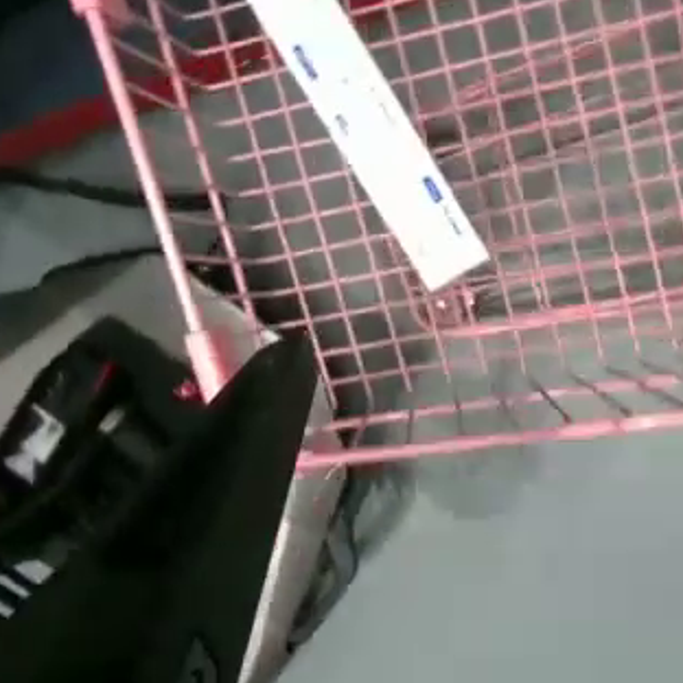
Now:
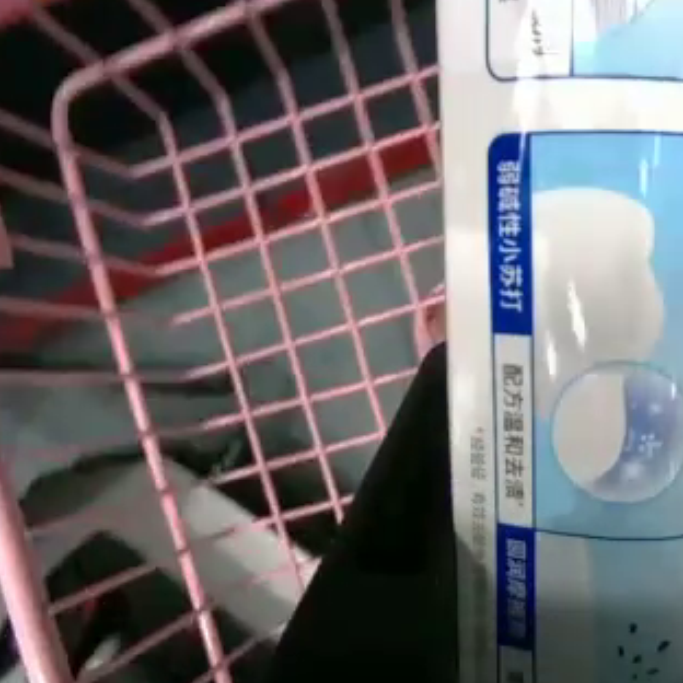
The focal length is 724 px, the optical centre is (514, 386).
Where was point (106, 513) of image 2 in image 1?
[111, 301]
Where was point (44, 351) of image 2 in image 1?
[41, 168]
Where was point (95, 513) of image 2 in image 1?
[102, 300]
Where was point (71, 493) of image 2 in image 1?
[80, 283]
